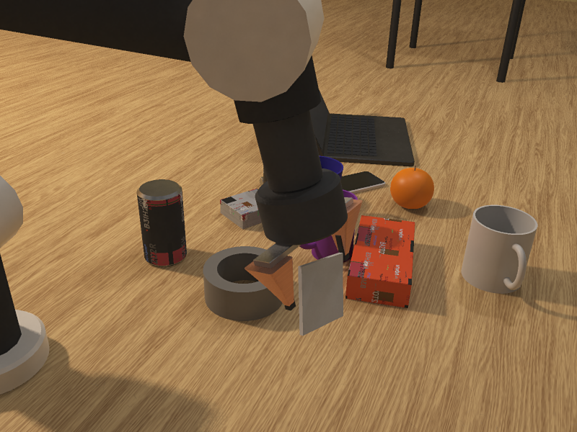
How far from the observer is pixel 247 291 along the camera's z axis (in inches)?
28.87

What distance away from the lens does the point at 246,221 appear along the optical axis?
965 millimetres

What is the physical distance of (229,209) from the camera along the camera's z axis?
38.79 inches

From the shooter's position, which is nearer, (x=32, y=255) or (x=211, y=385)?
(x=211, y=385)

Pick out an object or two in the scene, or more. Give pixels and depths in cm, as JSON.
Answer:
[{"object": "tile", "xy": [320, 292], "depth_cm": 54.8}, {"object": "can", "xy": [162, 222], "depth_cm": 82.0}, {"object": "laptop", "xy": [361, 137], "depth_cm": 133.8}]

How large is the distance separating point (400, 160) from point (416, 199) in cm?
23.4

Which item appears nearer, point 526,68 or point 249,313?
point 249,313

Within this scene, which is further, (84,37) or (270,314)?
(270,314)

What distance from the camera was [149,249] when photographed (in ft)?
2.780

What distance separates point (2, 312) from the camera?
623 millimetres

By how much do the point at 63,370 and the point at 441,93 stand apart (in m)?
1.416

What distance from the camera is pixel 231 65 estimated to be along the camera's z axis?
420 mm

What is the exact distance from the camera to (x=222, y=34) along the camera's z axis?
0.410 metres

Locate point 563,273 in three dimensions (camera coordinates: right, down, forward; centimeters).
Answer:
(43.1, 9.0, 87.5)

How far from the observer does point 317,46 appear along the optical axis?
227.9cm

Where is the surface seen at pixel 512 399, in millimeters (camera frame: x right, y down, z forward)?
(258, 212, 644)

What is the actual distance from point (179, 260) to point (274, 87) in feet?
1.635

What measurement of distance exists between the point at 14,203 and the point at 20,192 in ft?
1.671
